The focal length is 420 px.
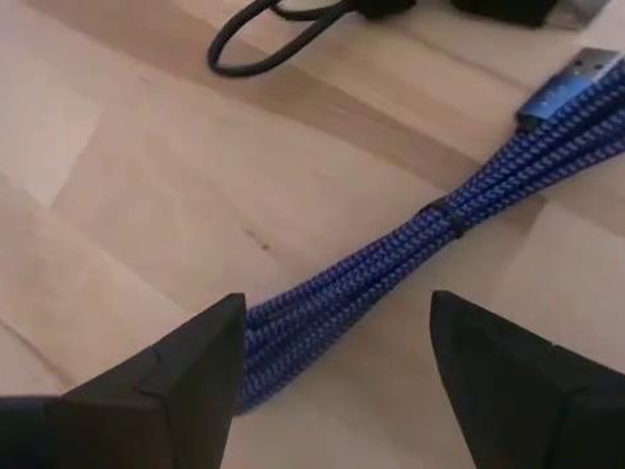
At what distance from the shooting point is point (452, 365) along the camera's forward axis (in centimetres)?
9.4

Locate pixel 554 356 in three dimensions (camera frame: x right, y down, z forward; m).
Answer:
(0.041, 0.021, 0.072)

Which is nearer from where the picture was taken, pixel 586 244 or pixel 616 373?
pixel 616 373

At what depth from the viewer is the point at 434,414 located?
5.05 inches

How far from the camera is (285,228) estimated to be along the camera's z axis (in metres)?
0.144

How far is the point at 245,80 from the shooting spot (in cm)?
15.2

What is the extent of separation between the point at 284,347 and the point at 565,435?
0.278 feet

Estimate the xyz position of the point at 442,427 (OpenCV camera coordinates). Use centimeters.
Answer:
(3.9, 5.8, 12.8)

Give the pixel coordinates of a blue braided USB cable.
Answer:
(449, 214)

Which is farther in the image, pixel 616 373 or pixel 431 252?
pixel 431 252

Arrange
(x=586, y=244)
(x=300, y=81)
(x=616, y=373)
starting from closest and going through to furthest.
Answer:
(x=616, y=373), (x=586, y=244), (x=300, y=81)

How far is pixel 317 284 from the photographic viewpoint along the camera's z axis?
132 millimetres

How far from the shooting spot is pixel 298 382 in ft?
0.452

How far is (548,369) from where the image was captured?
0.068 metres

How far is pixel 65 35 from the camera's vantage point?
0.171 metres

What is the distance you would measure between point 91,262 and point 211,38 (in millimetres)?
96

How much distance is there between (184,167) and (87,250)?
0.050m

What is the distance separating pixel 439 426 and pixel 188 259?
99 millimetres
